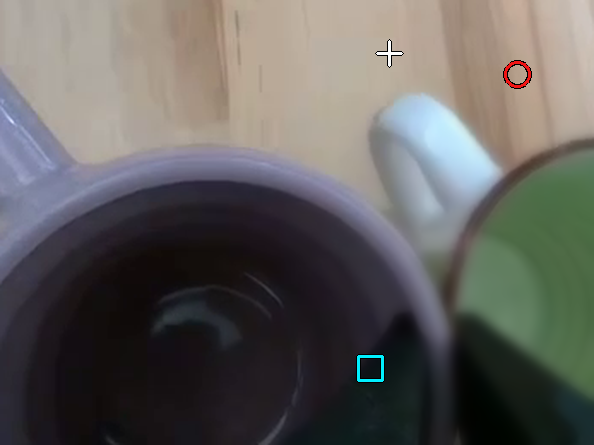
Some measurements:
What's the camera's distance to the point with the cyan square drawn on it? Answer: Close to 3 inches.
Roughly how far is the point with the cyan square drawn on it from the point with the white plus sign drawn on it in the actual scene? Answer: roughly 9 inches
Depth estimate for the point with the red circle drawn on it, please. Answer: 11 inches, roughly.
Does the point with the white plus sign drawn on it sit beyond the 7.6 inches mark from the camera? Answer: yes
